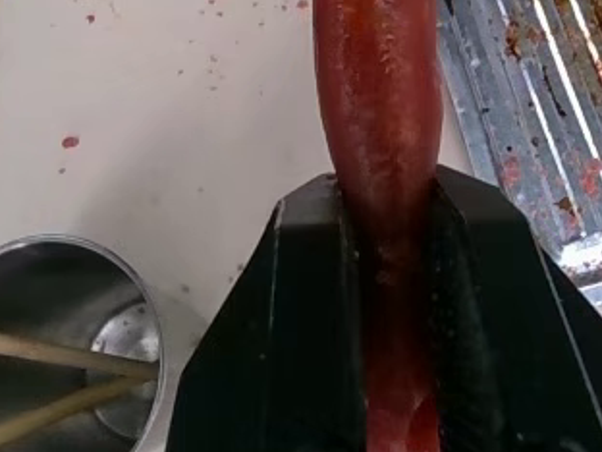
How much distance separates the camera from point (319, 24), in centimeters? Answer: 8.8 cm or so.
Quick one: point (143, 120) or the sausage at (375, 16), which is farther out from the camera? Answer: Point (143, 120) is the farther one.
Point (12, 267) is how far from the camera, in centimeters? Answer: Estimated at 21.7 cm.
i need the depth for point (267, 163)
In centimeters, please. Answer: It's 27.9 cm away.
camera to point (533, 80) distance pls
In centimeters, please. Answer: Looks like 25.6 cm.
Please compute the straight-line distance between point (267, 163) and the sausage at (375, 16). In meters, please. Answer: About 0.196 m apart.
